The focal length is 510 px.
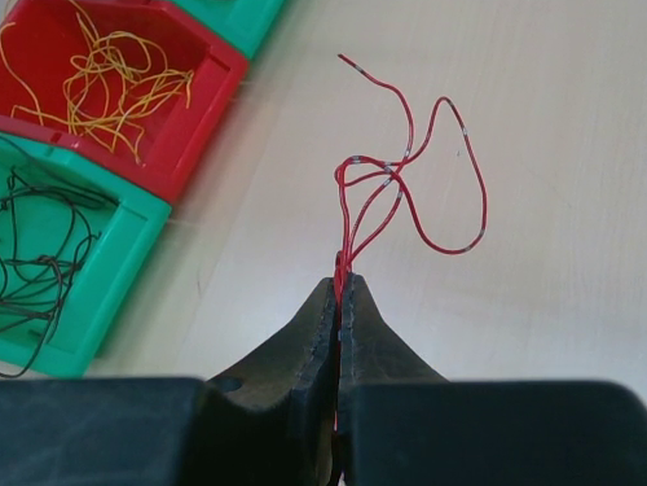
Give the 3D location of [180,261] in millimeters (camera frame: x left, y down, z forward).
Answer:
(96, 12, 354)

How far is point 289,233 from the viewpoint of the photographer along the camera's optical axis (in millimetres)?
337

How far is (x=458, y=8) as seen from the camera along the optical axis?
36.9 cm

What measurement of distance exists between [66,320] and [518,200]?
0.893 feet

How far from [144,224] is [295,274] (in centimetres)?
9.9

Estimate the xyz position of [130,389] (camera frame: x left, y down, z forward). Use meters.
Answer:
(0.013, 0.010, 0.035)

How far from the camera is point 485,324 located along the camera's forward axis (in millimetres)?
278

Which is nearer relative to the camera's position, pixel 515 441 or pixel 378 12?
pixel 515 441

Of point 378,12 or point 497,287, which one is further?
point 378,12

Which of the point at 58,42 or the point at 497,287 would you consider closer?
the point at 497,287

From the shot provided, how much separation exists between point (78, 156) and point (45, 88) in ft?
0.49

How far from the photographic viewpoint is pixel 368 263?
0.31 meters

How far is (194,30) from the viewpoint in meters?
0.35

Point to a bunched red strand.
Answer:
[387,174]

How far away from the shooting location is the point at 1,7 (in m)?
0.55

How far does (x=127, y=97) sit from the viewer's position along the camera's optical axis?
416mm

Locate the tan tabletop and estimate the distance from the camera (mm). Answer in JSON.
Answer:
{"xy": [617, 101], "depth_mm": 304}

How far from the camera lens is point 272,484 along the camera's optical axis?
5.7cm

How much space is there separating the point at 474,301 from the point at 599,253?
0.244 ft
